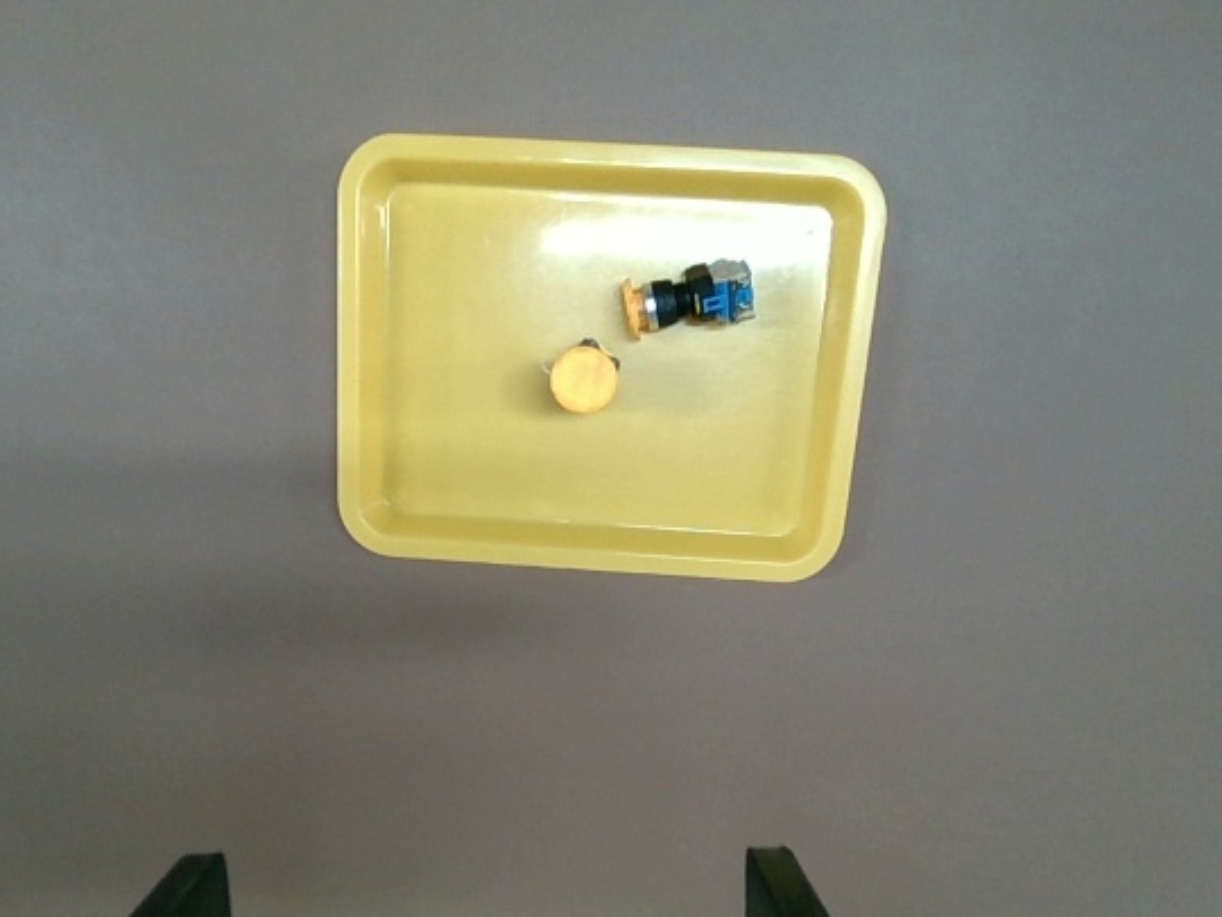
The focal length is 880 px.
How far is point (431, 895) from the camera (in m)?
0.678
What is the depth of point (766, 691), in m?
0.622
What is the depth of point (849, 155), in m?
0.535
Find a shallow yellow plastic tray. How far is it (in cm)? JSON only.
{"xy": [487, 250], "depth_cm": 56.3}
